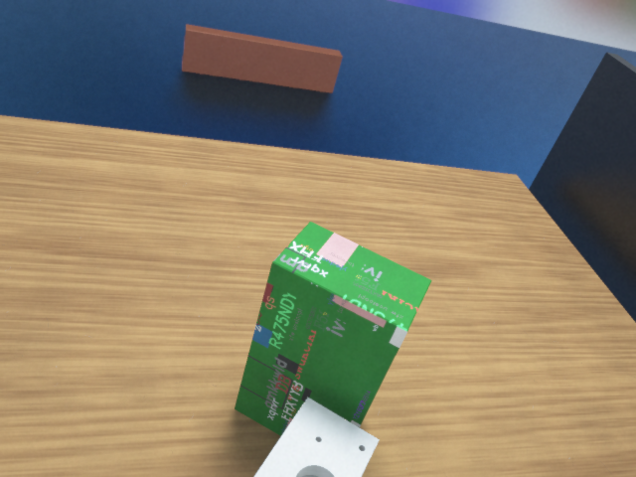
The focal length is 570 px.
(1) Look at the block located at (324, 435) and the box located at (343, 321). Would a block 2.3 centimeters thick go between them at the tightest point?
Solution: No.
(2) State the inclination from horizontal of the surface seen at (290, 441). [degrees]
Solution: 0
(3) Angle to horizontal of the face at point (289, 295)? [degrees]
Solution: 90
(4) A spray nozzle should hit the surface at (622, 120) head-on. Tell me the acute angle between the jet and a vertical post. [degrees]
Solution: 90
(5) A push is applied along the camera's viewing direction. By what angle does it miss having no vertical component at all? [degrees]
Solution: 37
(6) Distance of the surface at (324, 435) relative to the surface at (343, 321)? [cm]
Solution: 7.6
